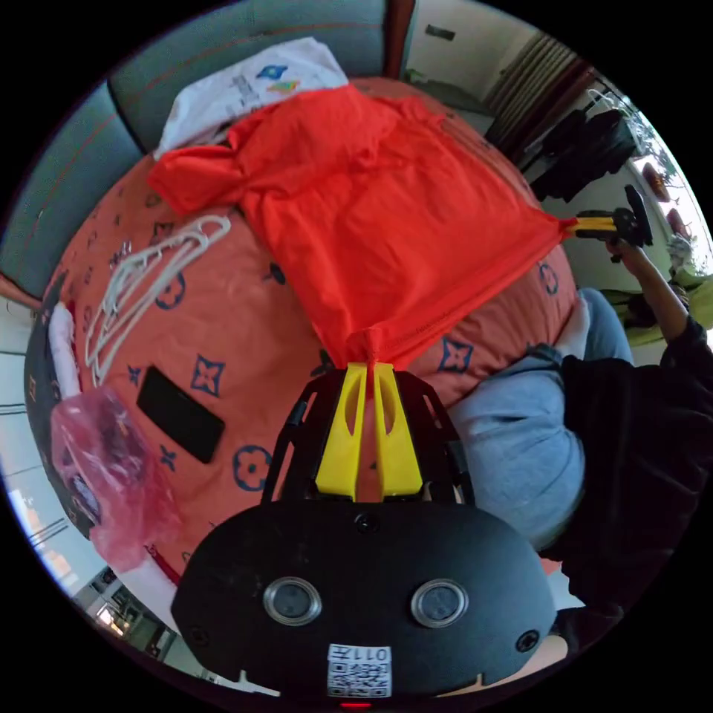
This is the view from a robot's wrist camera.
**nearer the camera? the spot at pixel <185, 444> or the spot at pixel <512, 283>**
the spot at pixel <185, 444>

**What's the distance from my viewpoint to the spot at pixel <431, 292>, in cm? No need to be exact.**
21 cm

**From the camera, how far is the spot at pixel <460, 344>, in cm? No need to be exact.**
23 cm

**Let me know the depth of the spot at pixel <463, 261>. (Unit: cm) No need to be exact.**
22 cm

